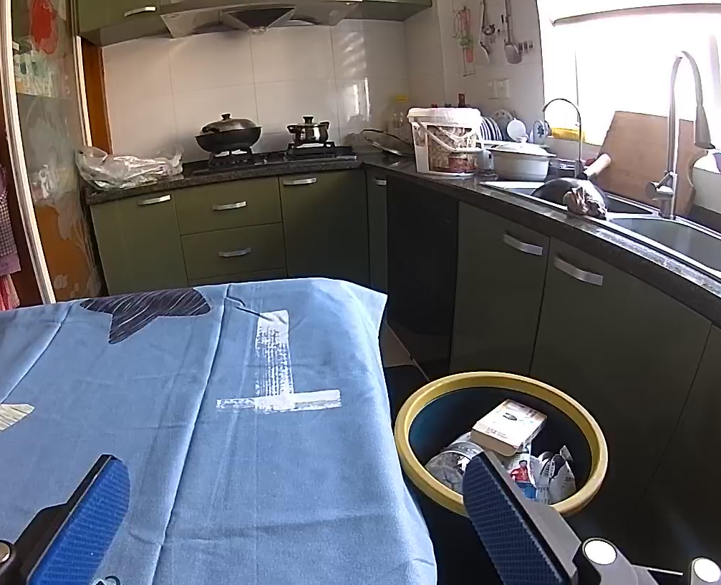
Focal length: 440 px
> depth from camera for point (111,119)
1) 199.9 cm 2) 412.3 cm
1
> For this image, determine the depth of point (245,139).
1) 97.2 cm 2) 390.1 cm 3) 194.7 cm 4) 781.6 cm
3
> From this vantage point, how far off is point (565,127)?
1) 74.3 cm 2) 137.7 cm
2
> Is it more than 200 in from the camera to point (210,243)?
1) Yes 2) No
2
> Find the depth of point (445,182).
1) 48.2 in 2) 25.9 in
1
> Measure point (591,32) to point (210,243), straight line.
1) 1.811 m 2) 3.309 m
1
